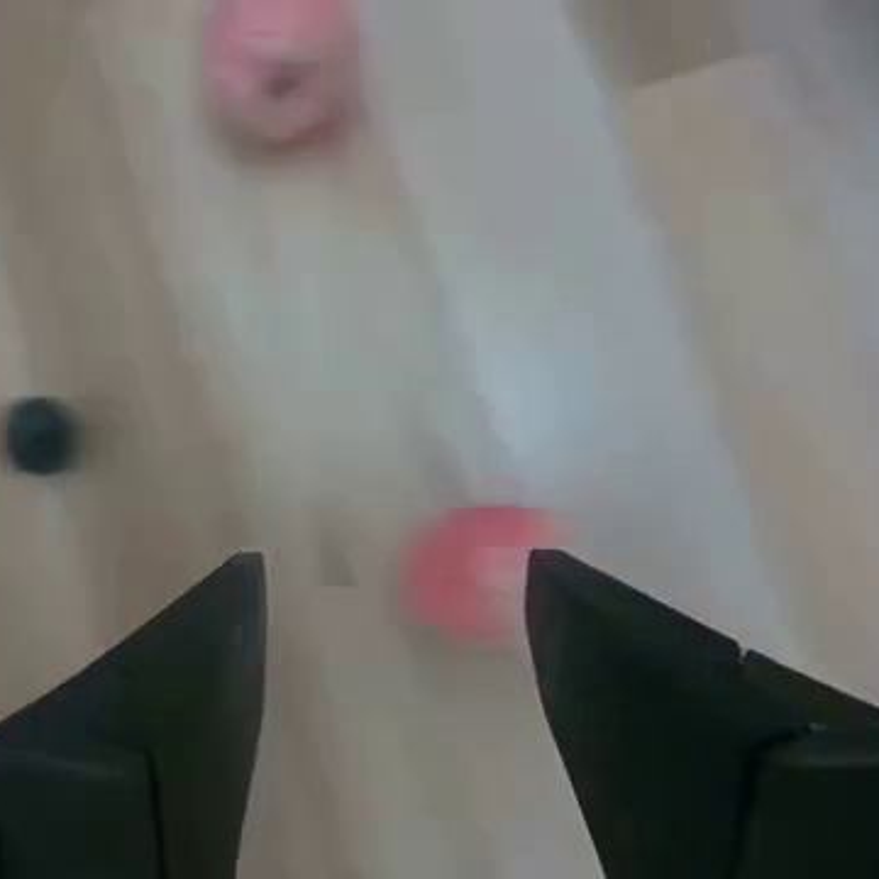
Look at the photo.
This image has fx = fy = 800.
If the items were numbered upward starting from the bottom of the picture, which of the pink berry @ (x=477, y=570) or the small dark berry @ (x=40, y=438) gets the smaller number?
the pink berry

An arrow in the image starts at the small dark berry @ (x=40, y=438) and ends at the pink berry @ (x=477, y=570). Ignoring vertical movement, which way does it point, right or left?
right

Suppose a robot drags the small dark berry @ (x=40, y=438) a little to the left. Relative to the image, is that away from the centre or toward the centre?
away from the centre

